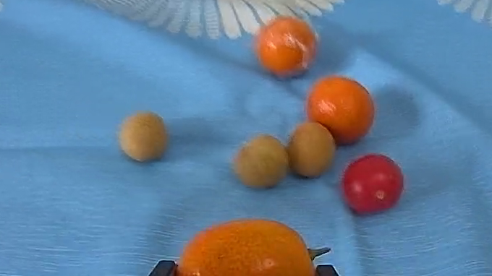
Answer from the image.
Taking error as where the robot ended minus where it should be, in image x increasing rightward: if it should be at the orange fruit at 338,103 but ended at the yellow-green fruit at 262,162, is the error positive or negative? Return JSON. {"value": "negative"}
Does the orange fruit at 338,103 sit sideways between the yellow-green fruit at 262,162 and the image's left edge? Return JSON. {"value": "no"}
